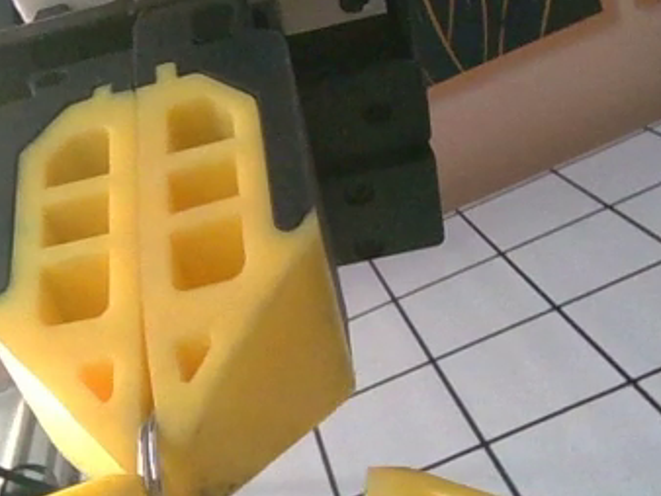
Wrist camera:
Camera-to-spot at [347, 41] range (centimeters)? Just the number.

15.6

Need depth of the spot at [96, 301] from the camera. Give it in centimeters. Just the number.

11.1

Please give distance of the spot at [96, 301] from the spot at [489, 282]. Give it in centimeters. Just the number.

57.5

I need to know which is nearer the camera, the spot at [624, 102] or the spot at [171, 92].

spot at [171, 92]

So how far is the spot at [624, 102] from the spot at [585, 165] (centimeters)? Just the number.

11.8

